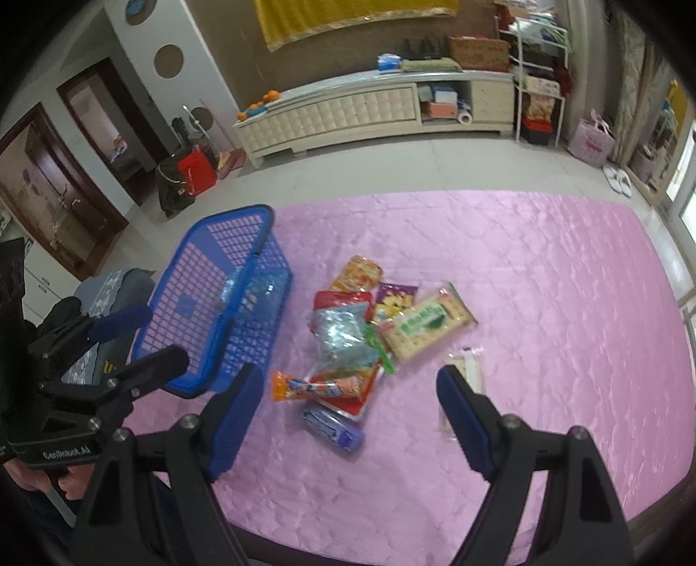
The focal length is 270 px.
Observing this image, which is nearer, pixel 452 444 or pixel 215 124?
pixel 452 444

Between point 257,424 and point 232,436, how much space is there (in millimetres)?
274

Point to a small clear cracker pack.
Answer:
[463,365]

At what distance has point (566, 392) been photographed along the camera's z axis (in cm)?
22.1

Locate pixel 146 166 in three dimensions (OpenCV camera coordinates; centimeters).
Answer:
(-282.7, -181.1, 256.1)

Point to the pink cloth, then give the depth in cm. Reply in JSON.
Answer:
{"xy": [543, 304], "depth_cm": 28.5}

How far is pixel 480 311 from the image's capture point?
1.009ft

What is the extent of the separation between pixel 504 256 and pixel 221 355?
0.382 m

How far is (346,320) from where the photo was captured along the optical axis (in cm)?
30.7

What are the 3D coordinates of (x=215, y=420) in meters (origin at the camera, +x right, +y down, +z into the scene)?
(-0.041, 0.038, 0.068)

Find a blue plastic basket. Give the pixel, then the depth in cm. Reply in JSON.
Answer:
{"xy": [209, 235], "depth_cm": 38.2}

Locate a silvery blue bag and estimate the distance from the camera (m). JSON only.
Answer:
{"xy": [342, 337], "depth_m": 0.297}

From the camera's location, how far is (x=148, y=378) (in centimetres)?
10.0

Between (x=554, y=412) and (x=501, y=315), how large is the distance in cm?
14.2

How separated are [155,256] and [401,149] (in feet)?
5.631

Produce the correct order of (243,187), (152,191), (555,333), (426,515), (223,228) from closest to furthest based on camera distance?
(426,515) < (555,333) < (223,228) < (243,187) < (152,191)

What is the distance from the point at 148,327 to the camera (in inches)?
11.42

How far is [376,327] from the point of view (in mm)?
314

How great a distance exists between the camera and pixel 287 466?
0.268 m

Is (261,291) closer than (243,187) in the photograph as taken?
Yes

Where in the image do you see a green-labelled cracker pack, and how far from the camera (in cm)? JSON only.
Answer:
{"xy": [429, 325], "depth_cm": 30.3}

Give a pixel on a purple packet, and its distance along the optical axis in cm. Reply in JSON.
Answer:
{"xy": [332, 428], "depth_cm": 26.6}

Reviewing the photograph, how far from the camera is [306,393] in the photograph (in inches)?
10.81
